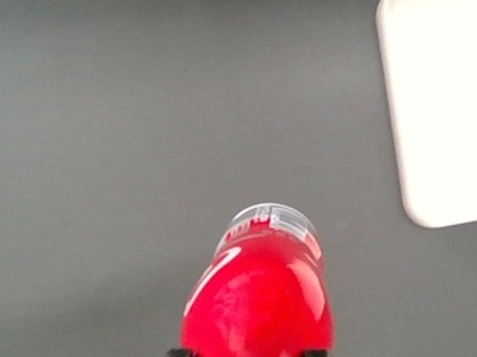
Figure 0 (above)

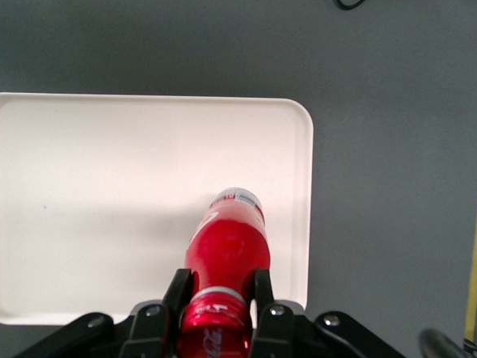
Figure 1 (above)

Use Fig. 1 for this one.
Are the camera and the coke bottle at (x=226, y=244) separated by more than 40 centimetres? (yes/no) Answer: no
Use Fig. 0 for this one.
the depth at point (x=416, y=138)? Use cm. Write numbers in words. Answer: fifty-nine centimetres
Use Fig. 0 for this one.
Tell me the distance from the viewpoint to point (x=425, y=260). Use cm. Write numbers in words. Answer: sixty centimetres
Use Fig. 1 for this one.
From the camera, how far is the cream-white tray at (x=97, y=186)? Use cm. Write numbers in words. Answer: thirty-six centimetres
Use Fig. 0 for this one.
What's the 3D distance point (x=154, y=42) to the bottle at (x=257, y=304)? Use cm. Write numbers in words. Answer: forty-seven centimetres
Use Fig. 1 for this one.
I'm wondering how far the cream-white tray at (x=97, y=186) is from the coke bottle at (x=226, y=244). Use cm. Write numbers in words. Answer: twenty-six centimetres
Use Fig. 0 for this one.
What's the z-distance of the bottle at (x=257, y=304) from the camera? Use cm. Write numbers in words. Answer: seventeen centimetres
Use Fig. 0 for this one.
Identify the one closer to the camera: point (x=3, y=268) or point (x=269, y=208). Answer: point (x=269, y=208)
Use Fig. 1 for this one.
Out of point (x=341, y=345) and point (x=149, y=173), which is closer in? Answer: point (x=341, y=345)
